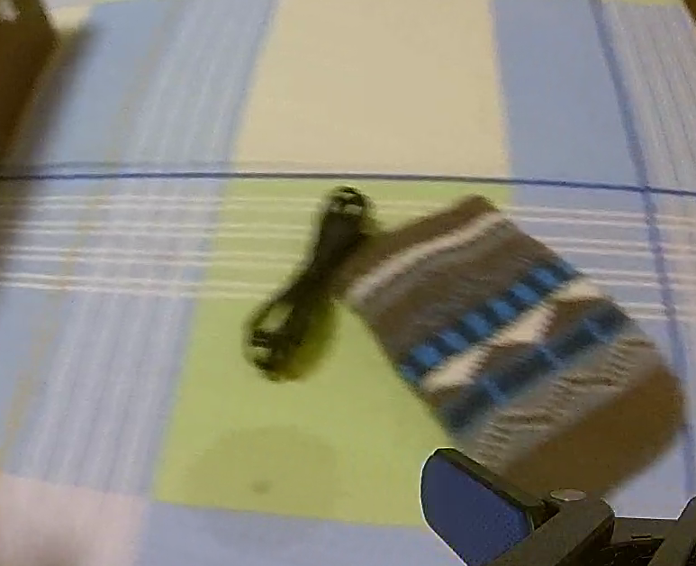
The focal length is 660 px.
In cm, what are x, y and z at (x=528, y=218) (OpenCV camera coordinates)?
(9.1, -3.2, 32.9)

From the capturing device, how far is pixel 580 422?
0.785 ft

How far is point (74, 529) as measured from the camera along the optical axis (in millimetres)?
250

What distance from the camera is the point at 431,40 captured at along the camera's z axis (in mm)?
406

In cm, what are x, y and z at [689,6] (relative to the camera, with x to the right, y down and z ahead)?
(44.7, -33.6, 72.1)

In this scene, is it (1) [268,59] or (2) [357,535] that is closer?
(2) [357,535]

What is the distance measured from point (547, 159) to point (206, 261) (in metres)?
0.189

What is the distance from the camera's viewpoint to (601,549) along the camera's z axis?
0.277 ft

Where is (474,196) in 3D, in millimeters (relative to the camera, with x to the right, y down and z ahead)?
(65, -44, 339)

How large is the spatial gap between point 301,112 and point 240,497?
218 millimetres

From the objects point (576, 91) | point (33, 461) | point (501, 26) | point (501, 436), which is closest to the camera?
point (501, 436)

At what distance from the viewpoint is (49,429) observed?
0.276m

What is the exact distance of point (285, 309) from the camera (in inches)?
11.37

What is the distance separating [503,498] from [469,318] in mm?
165

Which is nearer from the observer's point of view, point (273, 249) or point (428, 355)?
point (428, 355)

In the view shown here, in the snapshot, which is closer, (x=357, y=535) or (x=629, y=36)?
(x=357, y=535)

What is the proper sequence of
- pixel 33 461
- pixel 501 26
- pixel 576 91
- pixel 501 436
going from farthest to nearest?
pixel 501 26
pixel 576 91
pixel 33 461
pixel 501 436

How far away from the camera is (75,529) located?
9.84 inches

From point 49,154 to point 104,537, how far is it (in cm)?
23.5

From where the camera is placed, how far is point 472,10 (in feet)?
1.384

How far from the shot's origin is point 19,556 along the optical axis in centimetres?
24.2

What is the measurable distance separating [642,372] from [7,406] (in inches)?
10.97

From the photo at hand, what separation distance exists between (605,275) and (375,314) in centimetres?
11.8
